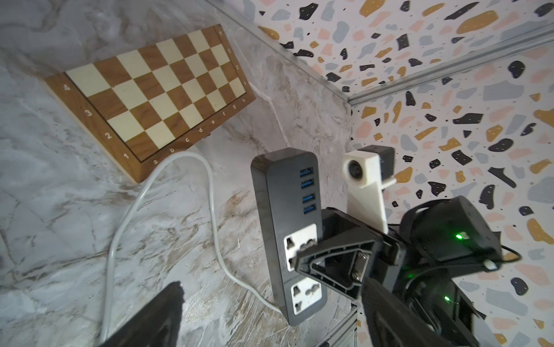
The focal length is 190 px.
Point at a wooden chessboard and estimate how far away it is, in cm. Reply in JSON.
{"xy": [151, 99], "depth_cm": 24.9}
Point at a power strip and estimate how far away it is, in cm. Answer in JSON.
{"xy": [285, 174], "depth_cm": 15.1}
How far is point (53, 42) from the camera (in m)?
0.212
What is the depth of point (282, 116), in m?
0.462
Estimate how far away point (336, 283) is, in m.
0.179
